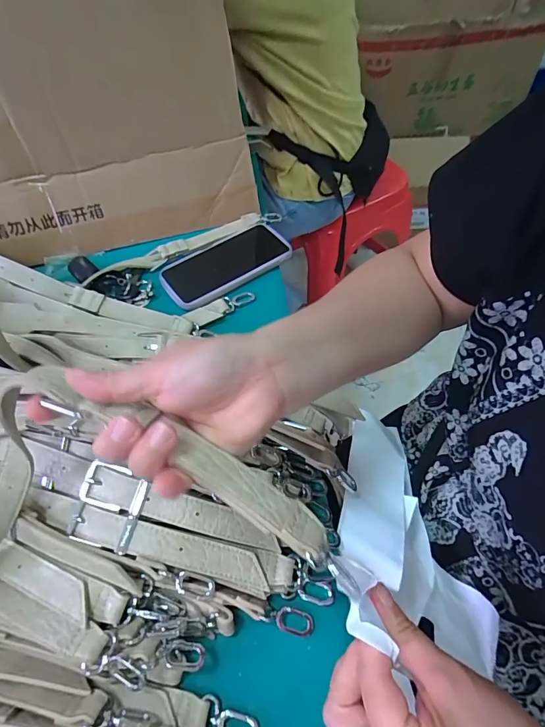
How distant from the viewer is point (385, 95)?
1.210 metres

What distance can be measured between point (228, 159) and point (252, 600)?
542 mm

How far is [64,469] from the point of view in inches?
12.64

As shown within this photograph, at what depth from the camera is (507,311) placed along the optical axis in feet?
0.846

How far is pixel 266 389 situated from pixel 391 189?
3.244 feet

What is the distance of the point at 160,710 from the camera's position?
27.3cm

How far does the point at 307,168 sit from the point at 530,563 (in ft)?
2.600

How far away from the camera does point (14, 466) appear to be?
0.966 ft

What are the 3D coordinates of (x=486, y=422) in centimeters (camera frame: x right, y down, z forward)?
(14.6, 4.0, 26.7)

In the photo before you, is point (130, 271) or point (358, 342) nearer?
point (358, 342)

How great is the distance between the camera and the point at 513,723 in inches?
7.02

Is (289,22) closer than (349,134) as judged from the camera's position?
Yes

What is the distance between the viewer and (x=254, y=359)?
221 mm

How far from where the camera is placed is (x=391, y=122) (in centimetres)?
128.1

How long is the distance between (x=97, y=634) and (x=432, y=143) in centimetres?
154.7

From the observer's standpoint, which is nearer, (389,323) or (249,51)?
(389,323)

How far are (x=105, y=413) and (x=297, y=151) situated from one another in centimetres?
76.7

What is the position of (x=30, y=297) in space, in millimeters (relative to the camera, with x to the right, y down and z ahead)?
(-289, -79, 470)

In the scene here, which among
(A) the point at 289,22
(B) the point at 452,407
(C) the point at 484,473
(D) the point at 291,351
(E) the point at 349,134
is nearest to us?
(D) the point at 291,351

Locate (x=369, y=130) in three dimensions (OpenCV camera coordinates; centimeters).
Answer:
(21.0, -50.2, 84.8)

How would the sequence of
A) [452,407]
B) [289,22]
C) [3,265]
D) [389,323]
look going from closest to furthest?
[389,323] → [452,407] → [3,265] → [289,22]

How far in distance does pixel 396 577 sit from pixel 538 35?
5.125ft

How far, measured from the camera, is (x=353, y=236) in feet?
3.386
